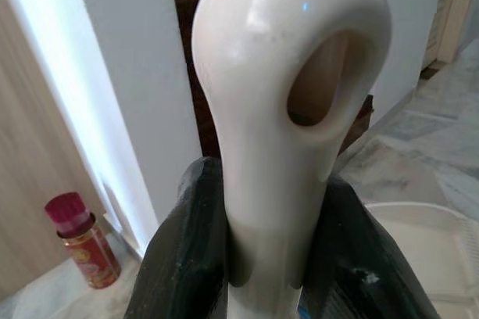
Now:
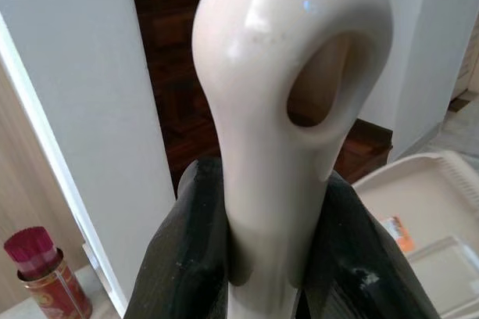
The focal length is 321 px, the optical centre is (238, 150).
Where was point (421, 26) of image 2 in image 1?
out of view
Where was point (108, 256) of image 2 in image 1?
[151, 197]
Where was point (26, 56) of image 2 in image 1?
[97, 23]
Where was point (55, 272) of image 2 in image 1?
[91, 230]
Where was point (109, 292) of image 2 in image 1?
[137, 249]
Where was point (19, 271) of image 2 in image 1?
[58, 232]
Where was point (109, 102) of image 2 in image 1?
[153, 62]
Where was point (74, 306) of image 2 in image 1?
[107, 262]
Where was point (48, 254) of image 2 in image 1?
[83, 216]
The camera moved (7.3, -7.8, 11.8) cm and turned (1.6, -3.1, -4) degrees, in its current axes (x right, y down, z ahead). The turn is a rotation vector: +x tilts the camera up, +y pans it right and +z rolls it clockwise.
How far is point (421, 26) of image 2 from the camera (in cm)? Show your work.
Match in image 1: out of view, so can't triangulate
Depth by eye ≈ 101.8 cm
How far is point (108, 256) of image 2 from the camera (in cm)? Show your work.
Match in image 1: (151, 197)
Lens distortion: small
Corrected for the turn = (151, 197) rotated by (-1.6, 3.1, 4) degrees = (166, 200)
Shift in x = 166 - 108 = 58 px
Pixels from centre = 166 - 238 = -72 px
Depth = (focal length × move right - pixels from centre × move ahead) / shift = (321 × 7.3 - (-72) × 11.8) / 58 = (2343.3 - (-849.6)) / 58 = 3192.9 / 58 = 55.1 cm
